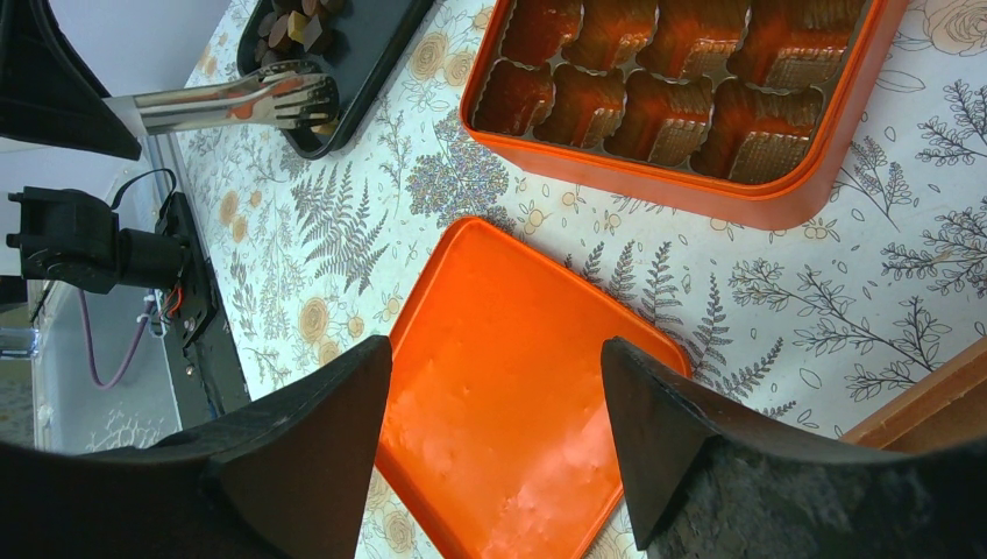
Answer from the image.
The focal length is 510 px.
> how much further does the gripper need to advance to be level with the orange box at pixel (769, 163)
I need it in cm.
11.4 centimetres forward.
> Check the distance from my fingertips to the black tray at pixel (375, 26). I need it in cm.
Estimated at 39.9 centimetres.
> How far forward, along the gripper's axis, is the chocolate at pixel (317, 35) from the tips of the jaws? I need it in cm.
Something like 39.4 centimetres.
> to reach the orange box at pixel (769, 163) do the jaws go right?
yes
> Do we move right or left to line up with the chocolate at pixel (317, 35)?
That's left.
